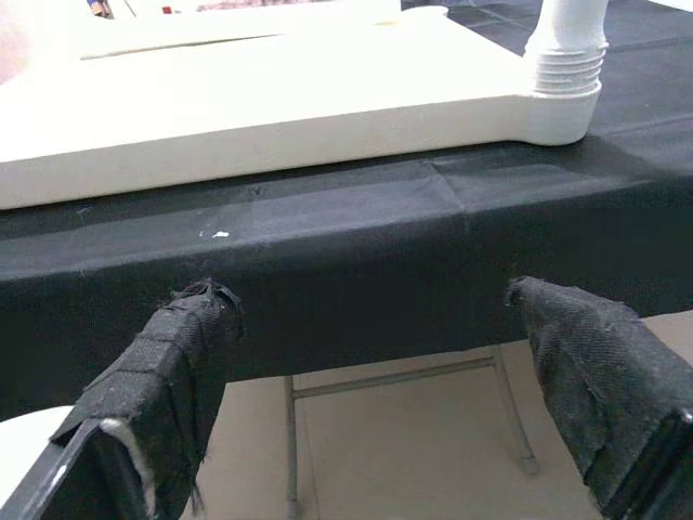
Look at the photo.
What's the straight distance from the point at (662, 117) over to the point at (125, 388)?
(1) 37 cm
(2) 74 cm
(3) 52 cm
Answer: (1) 37 cm
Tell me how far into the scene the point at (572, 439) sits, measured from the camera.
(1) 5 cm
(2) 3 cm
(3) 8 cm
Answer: (3) 8 cm
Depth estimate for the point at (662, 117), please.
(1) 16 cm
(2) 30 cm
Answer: (2) 30 cm
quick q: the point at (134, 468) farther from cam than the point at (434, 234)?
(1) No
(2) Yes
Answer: (1) No
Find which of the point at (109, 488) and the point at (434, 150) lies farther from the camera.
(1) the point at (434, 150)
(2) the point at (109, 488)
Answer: (1) the point at (434, 150)
